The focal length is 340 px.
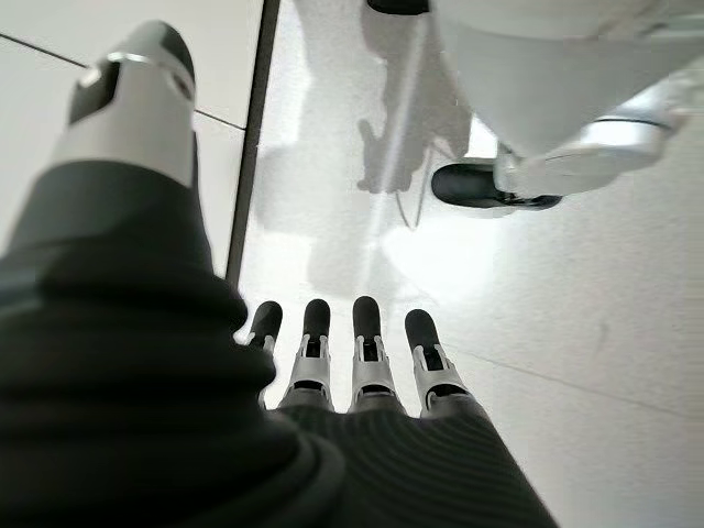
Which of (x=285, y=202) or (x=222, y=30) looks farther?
(x=285, y=202)

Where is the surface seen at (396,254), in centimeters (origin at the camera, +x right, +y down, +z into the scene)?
(11.8, 1.7, 60.0)

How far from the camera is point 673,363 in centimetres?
53.3

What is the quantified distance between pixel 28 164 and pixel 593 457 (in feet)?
2.724

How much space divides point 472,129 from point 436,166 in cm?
7.5

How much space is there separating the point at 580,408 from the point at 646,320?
0.167 m

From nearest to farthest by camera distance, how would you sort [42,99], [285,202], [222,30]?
[42,99] < [222,30] < [285,202]

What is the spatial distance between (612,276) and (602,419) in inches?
9.01

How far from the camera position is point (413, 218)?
1.923ft

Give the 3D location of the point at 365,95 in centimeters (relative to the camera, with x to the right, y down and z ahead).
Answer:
(6.2, -25.0, 58.5)

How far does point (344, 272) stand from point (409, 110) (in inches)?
11.54

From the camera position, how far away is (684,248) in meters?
0.508

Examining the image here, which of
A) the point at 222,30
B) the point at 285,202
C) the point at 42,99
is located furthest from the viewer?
the point at 285,202

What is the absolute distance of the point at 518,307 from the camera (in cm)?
56.4

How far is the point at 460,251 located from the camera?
57.4cm

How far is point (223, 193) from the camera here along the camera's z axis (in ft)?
1.844

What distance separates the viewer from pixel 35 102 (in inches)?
11.36

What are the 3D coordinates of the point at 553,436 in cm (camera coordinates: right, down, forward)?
(36.4, 31.0, 57.8)

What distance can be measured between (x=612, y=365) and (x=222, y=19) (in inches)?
29.67

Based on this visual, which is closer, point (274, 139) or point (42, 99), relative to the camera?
point (42, 99)

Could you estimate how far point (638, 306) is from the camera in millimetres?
530

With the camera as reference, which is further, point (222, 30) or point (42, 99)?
point (222, 30)

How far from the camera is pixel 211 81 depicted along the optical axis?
0.473 metres
